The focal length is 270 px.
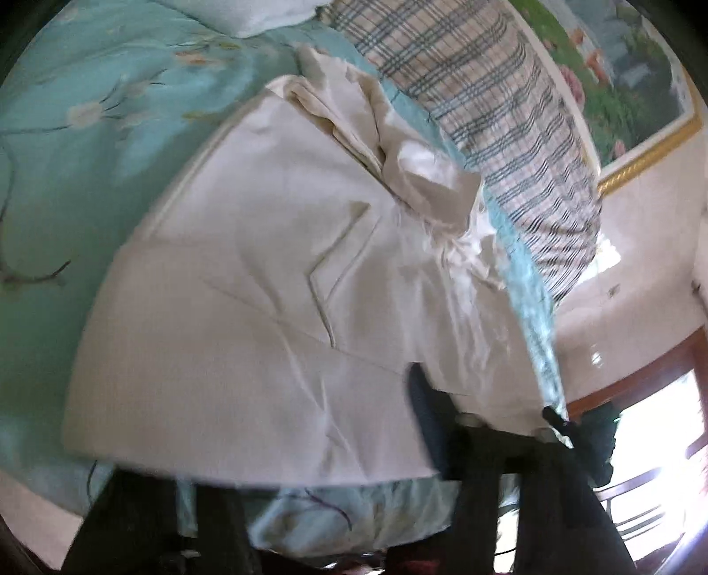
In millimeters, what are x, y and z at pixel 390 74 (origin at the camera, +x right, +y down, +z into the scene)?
(94, -501, 460)

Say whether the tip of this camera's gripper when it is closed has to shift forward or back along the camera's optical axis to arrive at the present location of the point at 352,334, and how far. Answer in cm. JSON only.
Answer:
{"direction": "forward", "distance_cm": 3.2}

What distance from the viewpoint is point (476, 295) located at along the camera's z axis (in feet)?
1.201

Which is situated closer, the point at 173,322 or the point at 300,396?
the point at 173,322

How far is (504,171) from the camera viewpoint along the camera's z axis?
1.961 feet

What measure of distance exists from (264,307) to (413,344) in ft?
0.391

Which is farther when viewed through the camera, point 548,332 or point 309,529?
point 548,332

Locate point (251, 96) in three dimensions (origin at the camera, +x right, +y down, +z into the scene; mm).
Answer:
(-90, -184, 188)

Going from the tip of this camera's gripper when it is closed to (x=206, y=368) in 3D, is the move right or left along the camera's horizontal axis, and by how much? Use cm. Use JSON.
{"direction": "left", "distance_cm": 5.7}

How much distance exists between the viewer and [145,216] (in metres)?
0.096

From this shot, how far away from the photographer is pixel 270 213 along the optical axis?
151 mm

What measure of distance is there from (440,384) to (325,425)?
120mm

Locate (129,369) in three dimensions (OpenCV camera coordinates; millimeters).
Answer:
(-80, 26, 73)

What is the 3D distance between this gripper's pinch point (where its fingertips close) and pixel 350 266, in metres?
0.075

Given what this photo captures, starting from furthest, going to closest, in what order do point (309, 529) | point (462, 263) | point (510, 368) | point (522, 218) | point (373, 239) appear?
point (522, 218) → point (462, 263) → point (510, 368) → point (373, 239) → point (309, 529)

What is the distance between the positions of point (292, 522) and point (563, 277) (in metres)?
1.204

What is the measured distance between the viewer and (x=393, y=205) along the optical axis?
281 mm

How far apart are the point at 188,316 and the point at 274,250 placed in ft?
0.202

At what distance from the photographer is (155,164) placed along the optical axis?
0.351ft

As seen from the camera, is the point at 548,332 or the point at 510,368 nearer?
the point at 510,368

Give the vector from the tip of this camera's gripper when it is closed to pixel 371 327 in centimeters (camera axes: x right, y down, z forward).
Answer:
(1.5, -1.5, 4.6)

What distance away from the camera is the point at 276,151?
17.7 centimetres

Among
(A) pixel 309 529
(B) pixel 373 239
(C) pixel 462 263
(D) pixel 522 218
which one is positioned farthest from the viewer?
(D) pixel 522 218

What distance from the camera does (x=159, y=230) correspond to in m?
0.100

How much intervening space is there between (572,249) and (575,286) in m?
0.221

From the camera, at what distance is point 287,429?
11.0 cm

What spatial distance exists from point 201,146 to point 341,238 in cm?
11.6
